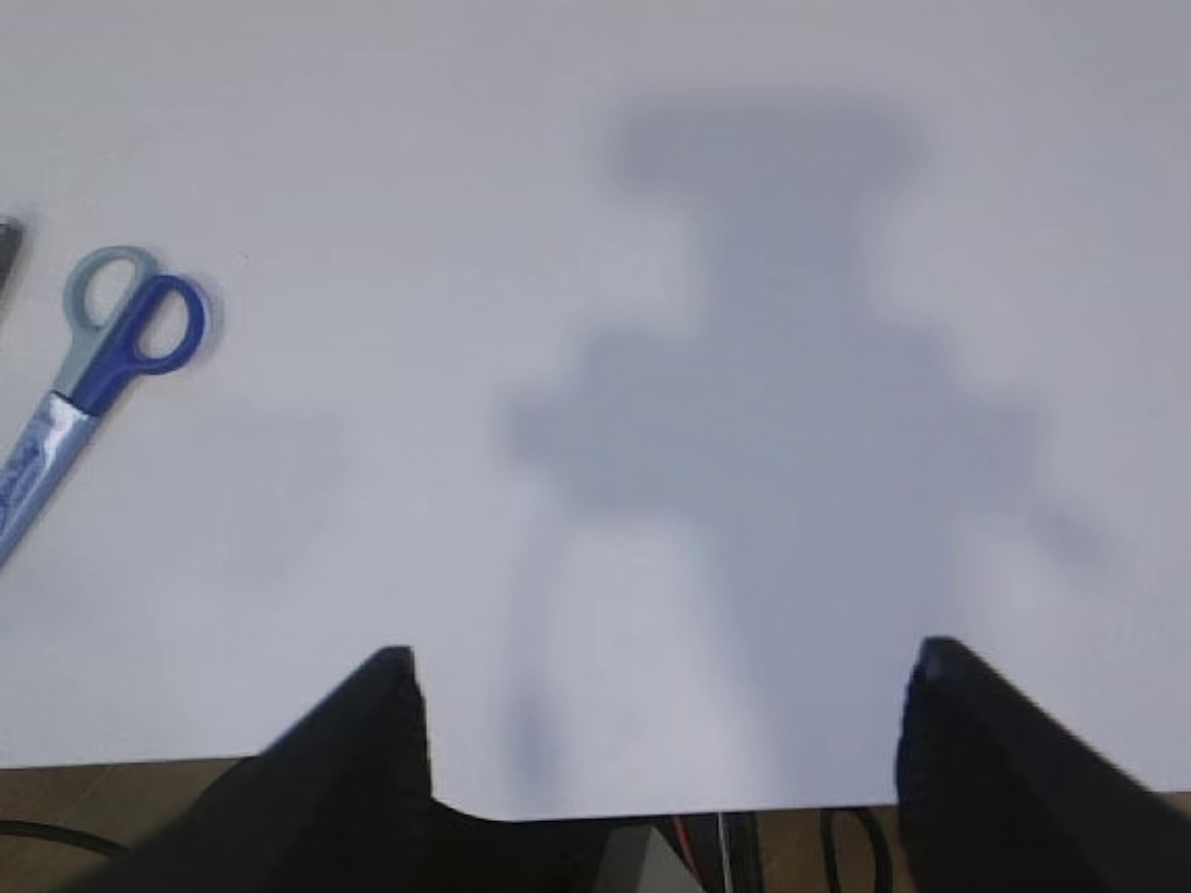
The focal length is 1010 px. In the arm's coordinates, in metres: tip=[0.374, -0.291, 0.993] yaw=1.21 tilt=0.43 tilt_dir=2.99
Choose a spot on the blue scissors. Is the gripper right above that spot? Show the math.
Blue scissors: pixel (108, 357)
Where the gripper would land: (707, 534)
Gap right in the picture ≈ -0.201 m
Gap up in the picture ≈ 0.060 m
Picture right, in the arm's axes = (cos(yaw), sin(yaw)) = (cos(1.21), sin(1.21)) = (0.353, 0.936)
Picture up, in the arm's axes = (-sin(yaw), cos(yaw)) = (-0.936, 0.353)
Move = gap right × picture right + gap up × picture up = -0.201 × (0.353, 0.936) + 0.060 × (-0.936, 0.353) = (-0.127, -0.167) m
New position = tip + move = (0.374, -0.291) + (-0.127, -0.167) = (0.247, -0.458) m
Distance to move = √((-0.127)² + (-0.167)²) = 0.210 m
Lined up (within 0.02 m)? 0.210 ≥ 0.02, so no
